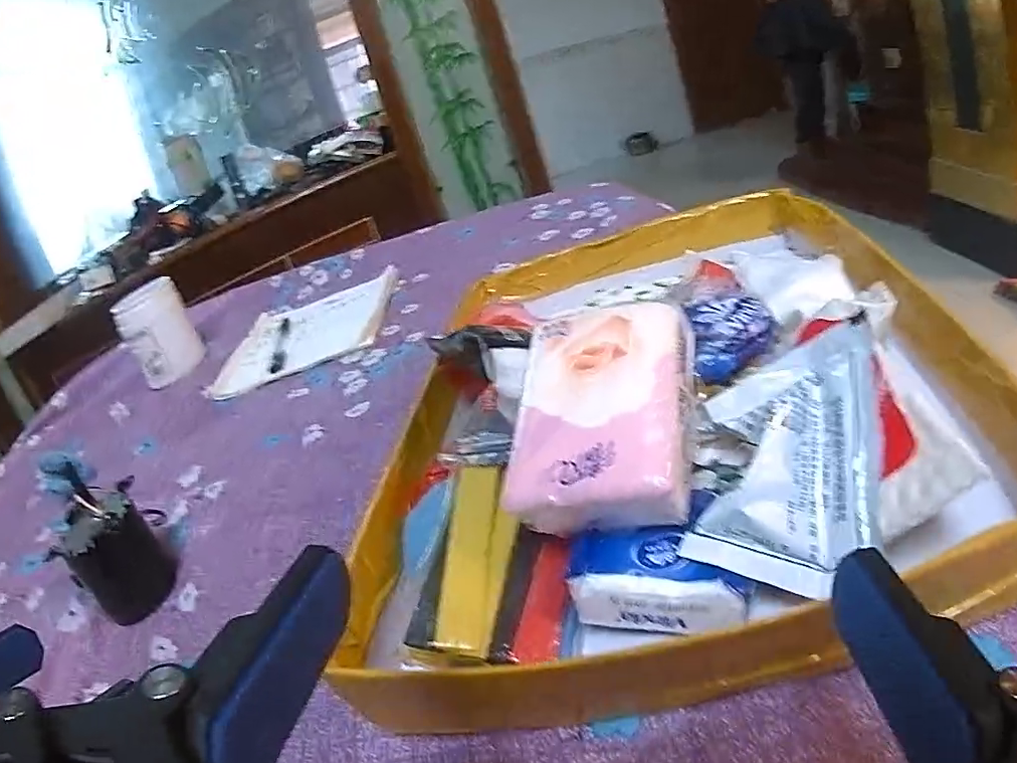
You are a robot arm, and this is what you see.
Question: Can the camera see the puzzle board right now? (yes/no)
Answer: No

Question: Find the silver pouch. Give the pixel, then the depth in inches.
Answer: x=801, y=475, 7 in

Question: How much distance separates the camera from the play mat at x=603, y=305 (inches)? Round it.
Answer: I don't see any play mat in this image.

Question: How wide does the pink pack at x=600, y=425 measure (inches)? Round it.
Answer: 2 in

